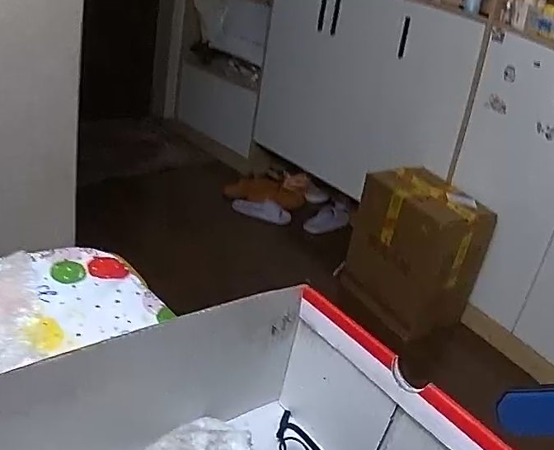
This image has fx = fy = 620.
point (84, 429) range from camera: 0.34 meters
point (481, 59) depth value: 1.82 meters
farther target (point (508, 26), point (224, 10)): Point (224, 10)
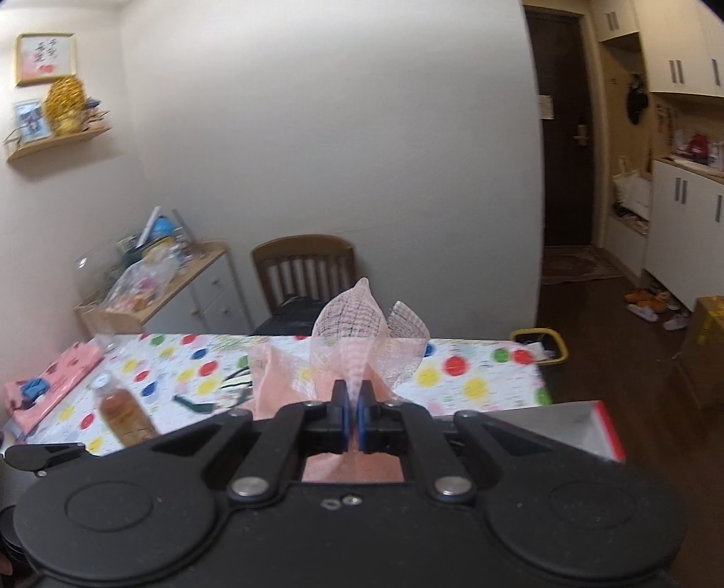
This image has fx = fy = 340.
point (145, 105) range from camera: 1.09 meters
point (526, 308) depth value: 1.33 meters
farther target (point (548, 45), point (206, 112)): Point (548, 45)
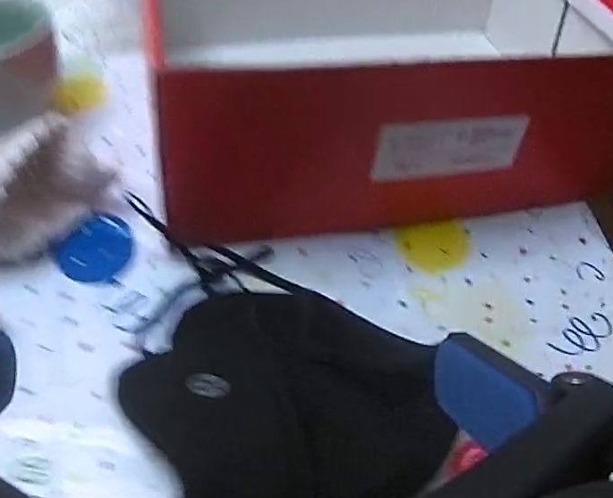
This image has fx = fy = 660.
point (17, 334) range from camera: 0.29 meters
point (61, 442) depth value: 0.25 meters
farther target (point (338, 240), point (101, 343)): Point (338, 240)
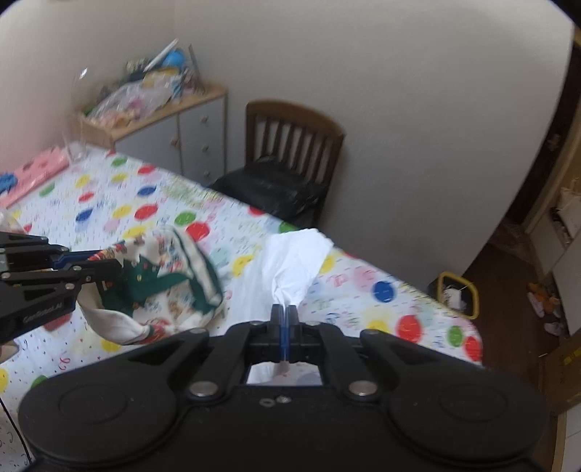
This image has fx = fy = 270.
point (495, 128) range from camera: 0.66 meters
point (397, 359) depth value: 0.07 meters
farther target (point (276, 140), point (363, 113)): Point (276, 140)
